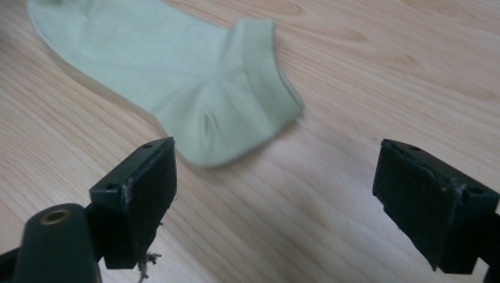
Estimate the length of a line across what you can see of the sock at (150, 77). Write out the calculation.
Real size ≈ 16.2 cm
Edge pixels: (68, 63), (302, 105)
Size in the image = √((302 - 68)² + (105 - 63)²) = 238 px
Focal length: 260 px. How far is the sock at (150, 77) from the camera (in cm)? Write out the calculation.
Distance from the camera = focal length × real size / size in the image = 260 × 16.2 / 238 = 17.7 cm
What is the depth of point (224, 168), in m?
0.14
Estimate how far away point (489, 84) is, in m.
0.16
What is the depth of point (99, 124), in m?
0.16
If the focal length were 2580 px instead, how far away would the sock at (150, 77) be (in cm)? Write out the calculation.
Distance from the camera = focal length × real size / size in the image = 2580 × 16.2 / 238 = 175.6 cm
